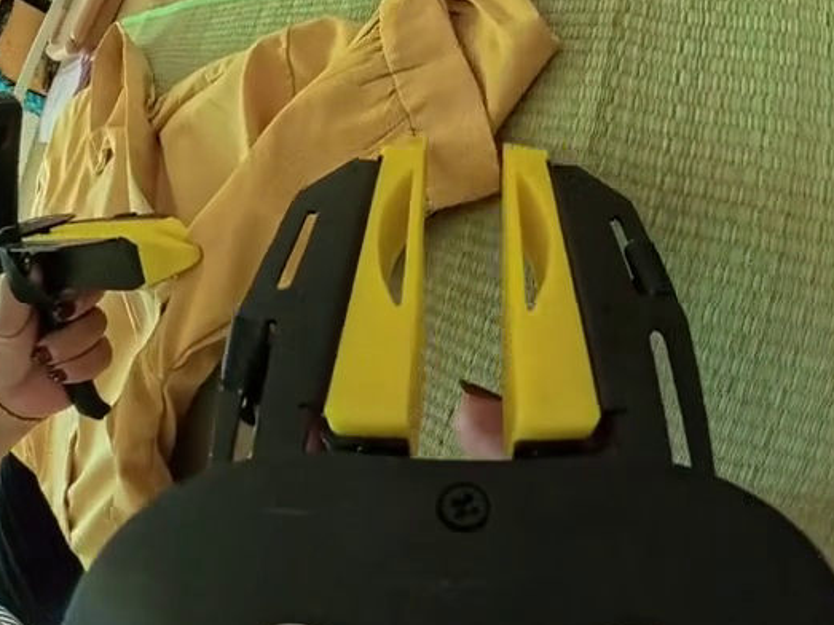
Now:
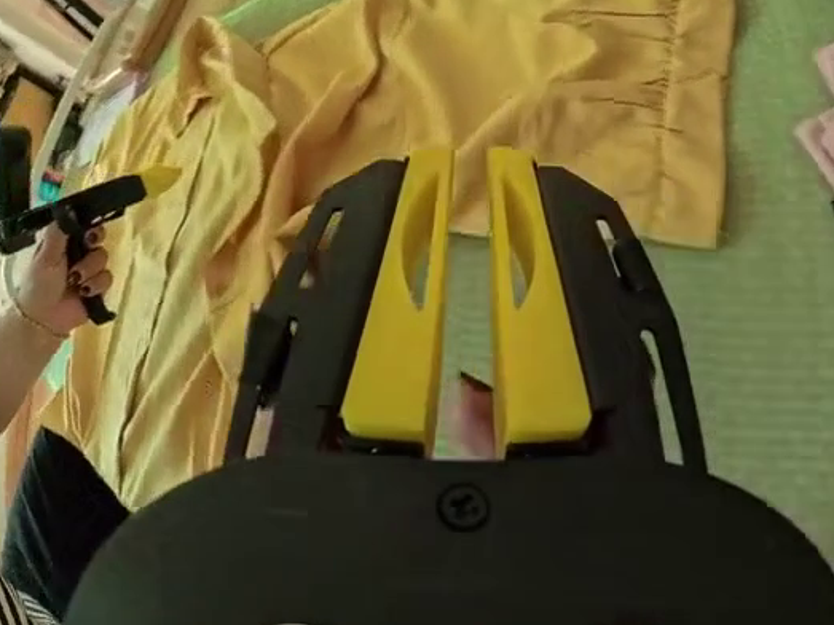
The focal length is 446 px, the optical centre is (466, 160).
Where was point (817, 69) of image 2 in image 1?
out of view
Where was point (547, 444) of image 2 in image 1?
on the gripper
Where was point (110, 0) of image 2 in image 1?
out of view
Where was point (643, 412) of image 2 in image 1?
on the gripper
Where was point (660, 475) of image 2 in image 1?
on the gripper
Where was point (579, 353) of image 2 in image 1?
on the gripper
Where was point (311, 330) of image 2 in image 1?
on the gripper
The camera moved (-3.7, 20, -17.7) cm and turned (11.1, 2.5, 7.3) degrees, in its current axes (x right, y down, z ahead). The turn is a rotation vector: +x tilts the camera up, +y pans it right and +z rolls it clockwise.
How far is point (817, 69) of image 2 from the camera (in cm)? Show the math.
Match in image 1: out of view, so can't triangulate
Estimated depth ≈ 22.2 cm
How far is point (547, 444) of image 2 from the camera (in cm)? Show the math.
Match in image 1: it moves with the camera, so can't triangulate
Estimated depth ≈ 5.8 cm
